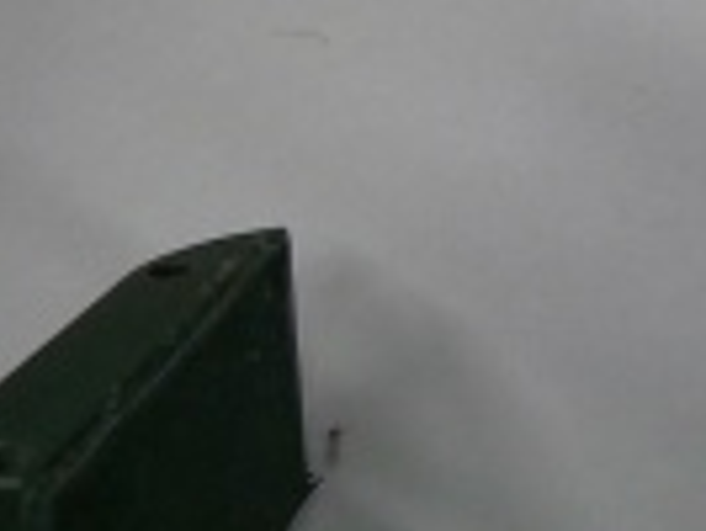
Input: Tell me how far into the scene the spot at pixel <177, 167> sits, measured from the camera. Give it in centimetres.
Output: ~12.9 cm.
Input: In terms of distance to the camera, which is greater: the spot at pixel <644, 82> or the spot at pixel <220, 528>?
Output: The spot at pixel <644, 82>.
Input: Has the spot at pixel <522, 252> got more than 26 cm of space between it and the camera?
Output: No.
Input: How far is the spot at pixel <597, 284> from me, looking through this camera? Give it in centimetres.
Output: ~11.5 cm.
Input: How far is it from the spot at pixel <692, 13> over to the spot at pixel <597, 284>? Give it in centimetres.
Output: ~3.4 cm.
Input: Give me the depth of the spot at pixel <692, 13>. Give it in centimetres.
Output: ~12.4 cm.
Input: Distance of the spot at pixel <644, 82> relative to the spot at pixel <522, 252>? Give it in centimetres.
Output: ~2.4 cm.
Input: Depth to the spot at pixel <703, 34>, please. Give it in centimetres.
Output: ~12.3 cm.
